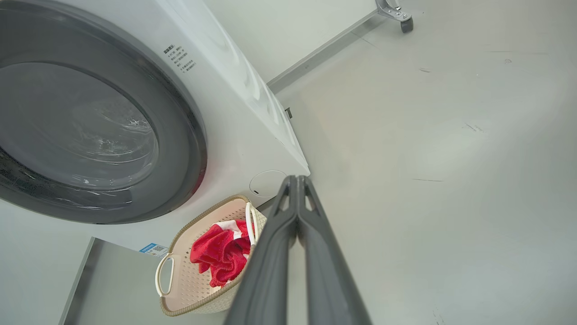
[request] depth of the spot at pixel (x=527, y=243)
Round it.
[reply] 34 cm
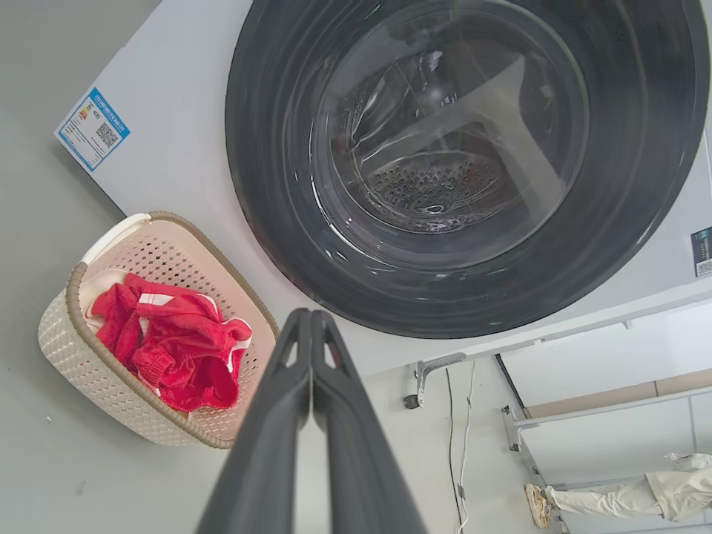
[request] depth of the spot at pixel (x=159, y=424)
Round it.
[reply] 35 cm
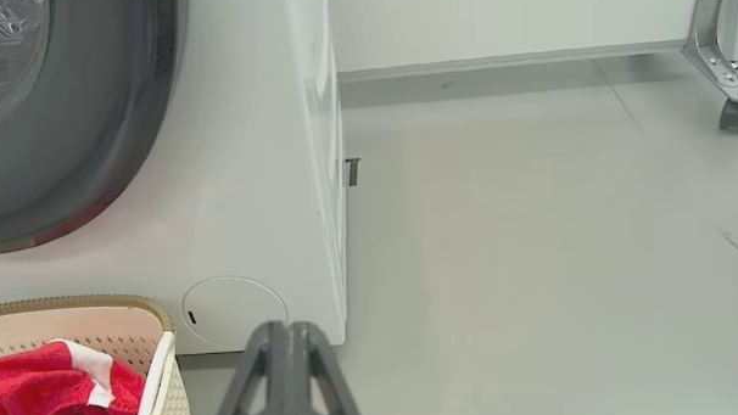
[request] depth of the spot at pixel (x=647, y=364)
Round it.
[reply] 62 cm
